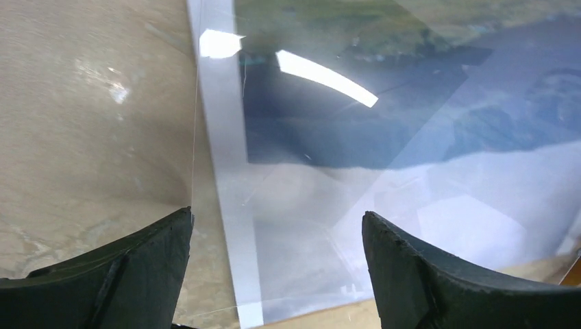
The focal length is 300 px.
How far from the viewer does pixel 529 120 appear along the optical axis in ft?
0.59

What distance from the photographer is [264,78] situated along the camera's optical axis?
129 millimetres

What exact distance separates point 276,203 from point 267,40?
8.4 centimetres

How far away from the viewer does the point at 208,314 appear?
0.658 feet

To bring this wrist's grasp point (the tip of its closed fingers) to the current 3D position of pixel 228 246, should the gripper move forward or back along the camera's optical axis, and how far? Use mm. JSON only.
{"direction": "forward", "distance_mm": 24}

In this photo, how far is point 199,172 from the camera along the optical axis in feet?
0.48

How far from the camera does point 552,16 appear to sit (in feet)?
0.48

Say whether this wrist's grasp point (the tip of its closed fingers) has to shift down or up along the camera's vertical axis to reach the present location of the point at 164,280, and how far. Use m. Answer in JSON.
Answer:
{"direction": "down", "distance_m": 0.018}

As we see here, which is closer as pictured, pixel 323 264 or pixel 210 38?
pixel 210 38

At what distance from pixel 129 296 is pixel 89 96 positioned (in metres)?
0.08

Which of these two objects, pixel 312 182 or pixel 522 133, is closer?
pixel 312 182

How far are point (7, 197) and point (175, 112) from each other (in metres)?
0.09

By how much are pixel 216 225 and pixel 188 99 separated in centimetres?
7.2

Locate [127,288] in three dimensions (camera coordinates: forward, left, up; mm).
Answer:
(85, 49, -35)

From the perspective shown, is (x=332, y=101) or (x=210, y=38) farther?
(x=332, y=101)

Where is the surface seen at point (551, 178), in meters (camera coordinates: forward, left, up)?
(0.215, -0.189, -0.008)

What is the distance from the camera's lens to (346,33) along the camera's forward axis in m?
0.13

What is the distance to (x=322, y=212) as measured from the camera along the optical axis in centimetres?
17.6

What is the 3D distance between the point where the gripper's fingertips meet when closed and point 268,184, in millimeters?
19

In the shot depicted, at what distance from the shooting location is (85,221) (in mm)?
145

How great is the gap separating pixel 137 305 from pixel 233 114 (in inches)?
3.24

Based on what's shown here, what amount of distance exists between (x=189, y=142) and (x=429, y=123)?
5.00 inches

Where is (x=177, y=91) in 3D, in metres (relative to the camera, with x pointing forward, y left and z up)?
(0.124, 0.050, 0.032)

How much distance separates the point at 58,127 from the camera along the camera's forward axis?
121 millimetres

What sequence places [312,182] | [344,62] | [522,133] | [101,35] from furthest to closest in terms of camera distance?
[522,133] > [312,182] > [344,62] > [101,35]

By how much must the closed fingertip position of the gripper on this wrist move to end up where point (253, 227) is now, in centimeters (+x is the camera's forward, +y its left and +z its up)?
(2.1, 1.6, -1.0)

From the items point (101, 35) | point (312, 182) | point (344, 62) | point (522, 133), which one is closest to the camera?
point (101, 35)
